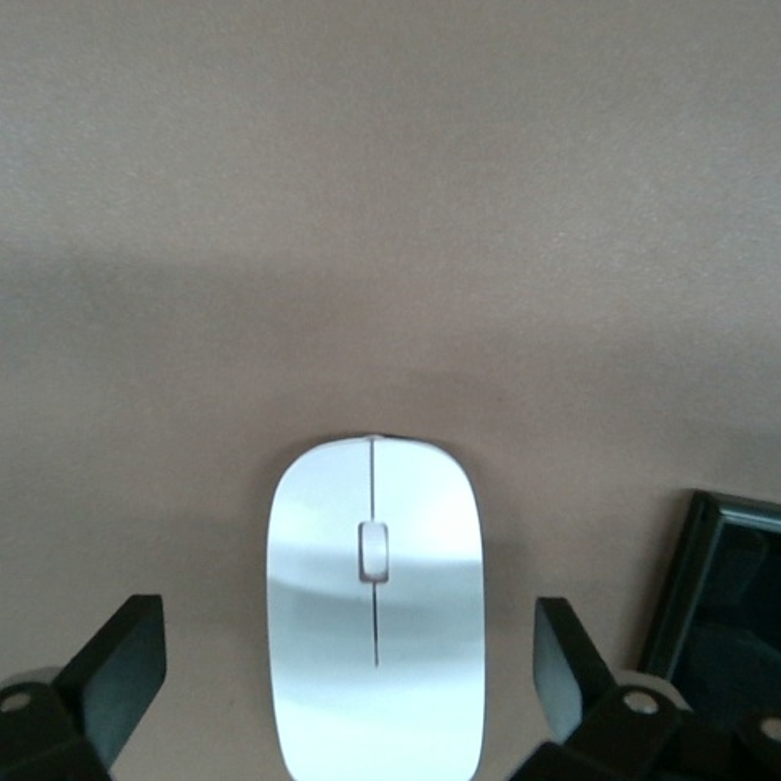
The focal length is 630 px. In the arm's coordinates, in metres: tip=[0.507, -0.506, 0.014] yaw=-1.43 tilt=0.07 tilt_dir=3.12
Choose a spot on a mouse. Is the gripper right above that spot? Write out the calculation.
Mouse: at (375, 570)
Spot straight below the gripper: (349, 635)
Gap right in the image ≈ 0.007 m
Gap up in the image ≈ 0.021 m
Image right, in the arm's axes = (cos(yaw), sin(yaw)) = (cos(-1.43), sin(-1.43)) = (0.140, -0.990)
Image up, in the arm's axes = (-sin(yaw), cos(yaw)) = (0.990, 0.140)
Move = gap right × image right + gap up × image up = 0.007 × (0.140, -0.990) + 0.021 × (0.990, 0.140) = (0.022, -0.004) m
Target = tip + move = (0.507, -0.506) + (0.022, -0.004) = (0.529, -0.510) m
Length of the move = √(0.022² + (-0.004)²) = 0.022 m
Lined up (within 0.02 m)? 0.022 ≥ 0.02, so no
